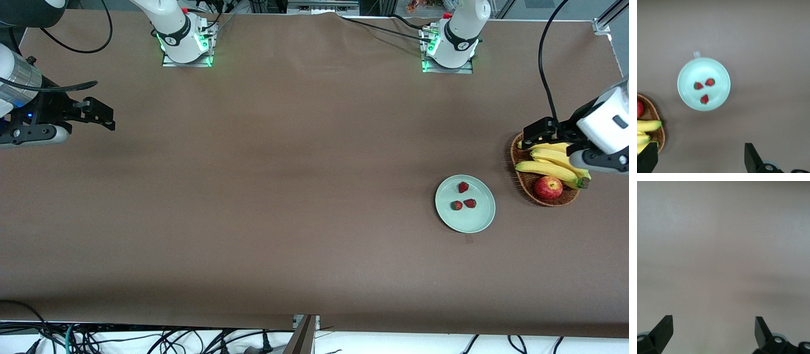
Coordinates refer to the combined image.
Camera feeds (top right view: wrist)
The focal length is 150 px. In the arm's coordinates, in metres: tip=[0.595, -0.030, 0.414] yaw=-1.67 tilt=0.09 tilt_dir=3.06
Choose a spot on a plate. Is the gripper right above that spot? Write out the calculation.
Plate: pixel (719, 98)
Where the gripper would land: (707, 87)
Offset right in the picture ≈ 0.044 m
Offset up in the picture ≈ -0.042 m
Picture right, in the arm's axes = (cos(yaw), sin(yaw)) = (cos(-1.67), sin(-1.67)) = (-0.099, -0.995)
Picture up, in the arm's axes = (-sin(yaw), cos(yaw)) = (0.995, -0.099)
Move = offset right × picture right + offset up × picture up = 0.044 × (-0.099, -0.995) + (-0.042) × (0.995, -0.099) = (-0.046, -0.040) m
Goal = tip + move = (0.595, -0.030) + (-0.046, -0.040) = (0.549, -0.070) m
Distance to move = √((-0.046)² + (-0.040)²) = 0.061 m
Lined up (within 0.02 m)? 0.061 ≥ 0.02, so no
